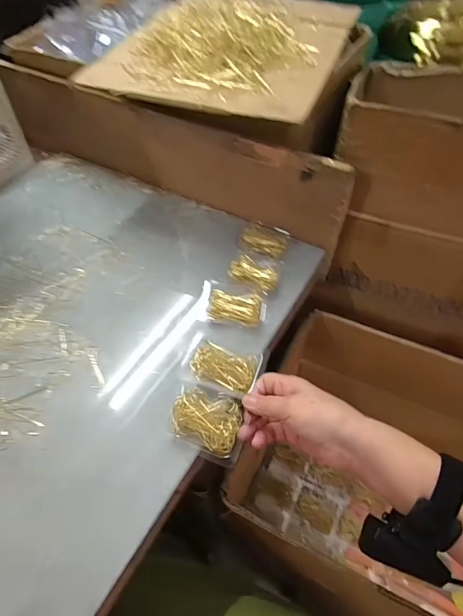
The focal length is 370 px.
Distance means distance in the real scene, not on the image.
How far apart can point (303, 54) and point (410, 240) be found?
33.1cm

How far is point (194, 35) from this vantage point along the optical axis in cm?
53.8

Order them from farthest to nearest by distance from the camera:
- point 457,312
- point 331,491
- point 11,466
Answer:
point 331,491 > point 457,312 > point 11,466

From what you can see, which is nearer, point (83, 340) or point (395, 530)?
point (395, 530)

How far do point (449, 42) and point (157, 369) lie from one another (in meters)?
1.38

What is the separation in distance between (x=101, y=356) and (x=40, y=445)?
0.395 feet

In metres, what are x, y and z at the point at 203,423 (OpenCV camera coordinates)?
(-0.030, 0.122, 0.388)

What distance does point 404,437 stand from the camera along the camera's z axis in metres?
0.32

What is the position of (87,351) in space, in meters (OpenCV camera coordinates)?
(-0.186, 0.056, 0.474)

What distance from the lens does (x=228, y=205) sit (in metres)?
0.66

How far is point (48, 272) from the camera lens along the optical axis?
0.56 meters

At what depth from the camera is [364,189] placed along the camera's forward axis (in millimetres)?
549

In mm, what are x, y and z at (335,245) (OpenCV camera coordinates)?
(172, -103, 605)

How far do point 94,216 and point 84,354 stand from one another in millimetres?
295

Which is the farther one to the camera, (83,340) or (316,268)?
(316,268)

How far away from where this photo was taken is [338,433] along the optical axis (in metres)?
0.33

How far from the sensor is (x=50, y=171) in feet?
2.44

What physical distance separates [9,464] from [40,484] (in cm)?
4.1

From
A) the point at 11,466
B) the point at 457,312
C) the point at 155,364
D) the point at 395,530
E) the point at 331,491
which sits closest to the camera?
the point at 395,530

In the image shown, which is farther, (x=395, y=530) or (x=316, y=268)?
(x=316, y=268)

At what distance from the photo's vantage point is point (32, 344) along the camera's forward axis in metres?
0.48

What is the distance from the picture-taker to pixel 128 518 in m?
0.36

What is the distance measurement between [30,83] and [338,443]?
0.82 meters
